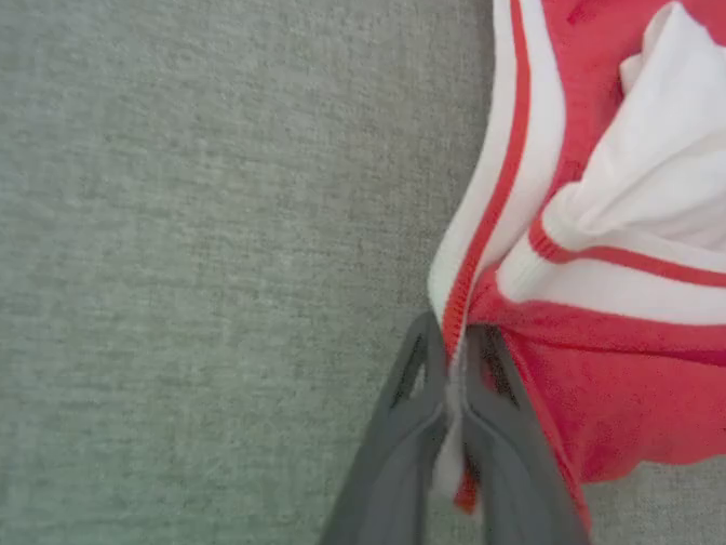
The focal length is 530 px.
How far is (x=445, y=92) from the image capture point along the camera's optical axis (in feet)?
0.428

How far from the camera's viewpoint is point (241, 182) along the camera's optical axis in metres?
0.117

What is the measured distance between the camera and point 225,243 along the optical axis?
0.115 meters

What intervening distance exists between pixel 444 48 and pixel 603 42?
44mm

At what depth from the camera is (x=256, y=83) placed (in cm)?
12.1

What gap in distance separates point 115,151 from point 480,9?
0.312 feet

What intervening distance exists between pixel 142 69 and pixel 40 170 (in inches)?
1.09

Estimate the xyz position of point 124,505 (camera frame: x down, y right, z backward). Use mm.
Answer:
(41, -41, -106)

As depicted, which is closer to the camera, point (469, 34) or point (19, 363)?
point (19, 363)

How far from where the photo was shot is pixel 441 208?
0.408 ft

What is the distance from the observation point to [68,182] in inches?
4.42

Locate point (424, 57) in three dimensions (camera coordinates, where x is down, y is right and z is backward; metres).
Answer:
(-0.054, 0.015, -0.131)

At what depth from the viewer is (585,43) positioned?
13.1cm

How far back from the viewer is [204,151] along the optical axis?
0.384 ft

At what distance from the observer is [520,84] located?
0.120 meters

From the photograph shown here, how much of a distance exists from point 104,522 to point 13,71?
0.086 m

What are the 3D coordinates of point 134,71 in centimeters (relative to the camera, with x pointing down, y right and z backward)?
(-4.1, -4.6, -11.8)

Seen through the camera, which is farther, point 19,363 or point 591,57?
point 591,57

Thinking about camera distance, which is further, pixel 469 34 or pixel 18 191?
pixel 469 34

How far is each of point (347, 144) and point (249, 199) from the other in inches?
0.97

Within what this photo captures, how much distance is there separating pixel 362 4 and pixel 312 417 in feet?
0.319
